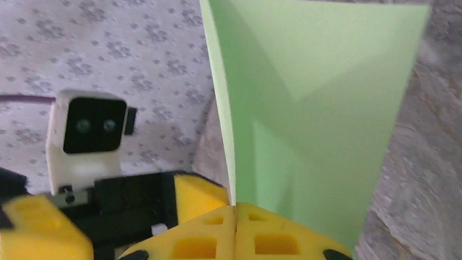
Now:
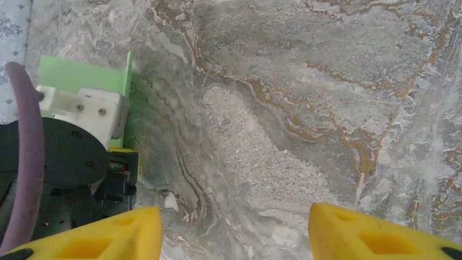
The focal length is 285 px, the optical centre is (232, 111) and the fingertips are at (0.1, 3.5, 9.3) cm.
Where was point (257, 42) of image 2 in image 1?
out of view
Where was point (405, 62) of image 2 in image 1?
out of view
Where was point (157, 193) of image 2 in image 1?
[411, 257]
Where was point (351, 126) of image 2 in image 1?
out of view
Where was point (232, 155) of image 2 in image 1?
out of view
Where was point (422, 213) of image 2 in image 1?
out of view
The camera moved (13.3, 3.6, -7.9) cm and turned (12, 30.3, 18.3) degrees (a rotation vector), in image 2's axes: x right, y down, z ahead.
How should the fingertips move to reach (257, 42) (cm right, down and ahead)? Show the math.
Same point in image 1: out of view, so can't triangulate
Depth ≈ 25.3 cm
Right of the camera = (x - centre x) × depth / focal length = (257 - 232) × 25.3 / 285 = 2.2 cm
Down from the camera = (y - centre y) × depth / focal length = (42 - 111) × 25.3 / 285 = -6.1 cm
From the fingertips = (right, down, depth) - fingertips = (2.2, -6.1, 25.3) - (0.1, 3.5, 9.3) = (2.1, -9.6, 16.0) cm
Between the fingers? no
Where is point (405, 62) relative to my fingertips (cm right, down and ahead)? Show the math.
Same point in image 1: out of view, so can't triangulate
Depth ≈ 18.0 cm
Right of the camera ≈ 11.1 cm
Down from the camera ≈ -3.1 cm
From the fingertips = (right, down, depth) - fingertips = (11.1, -3.1, 18.0) - (0.1, 3.5, 9.3) = (11.0, -6.6, 8.7) cm
Between the fingers? no
